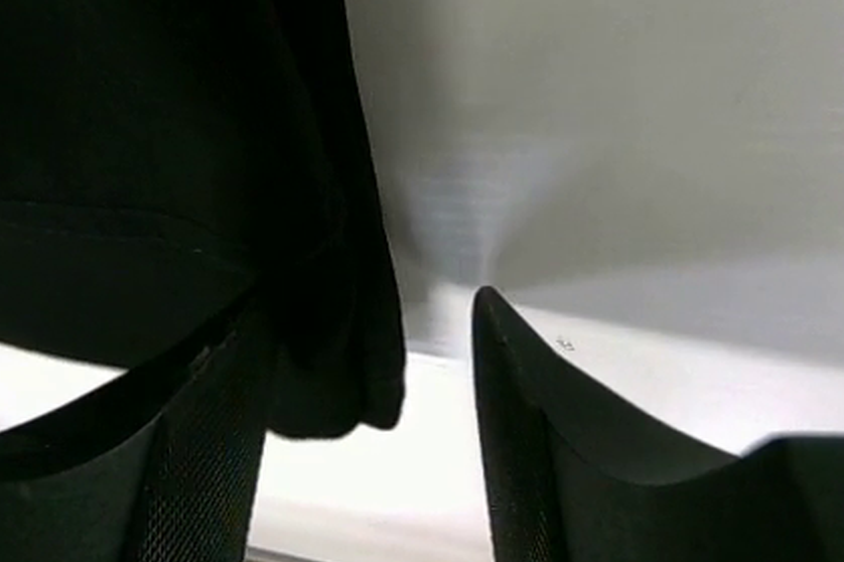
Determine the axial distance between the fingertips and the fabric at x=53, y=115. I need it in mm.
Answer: 10 millimetres.
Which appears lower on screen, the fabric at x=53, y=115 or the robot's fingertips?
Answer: The robot's fingertips.
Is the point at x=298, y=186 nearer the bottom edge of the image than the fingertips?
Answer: No.
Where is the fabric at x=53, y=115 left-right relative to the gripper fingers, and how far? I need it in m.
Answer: 0.051 metres left.
